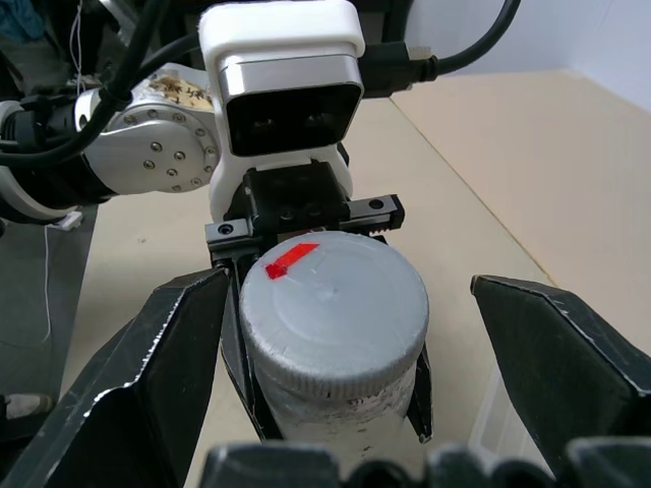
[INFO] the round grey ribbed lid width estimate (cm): 4.6
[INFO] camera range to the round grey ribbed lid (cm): 9.5
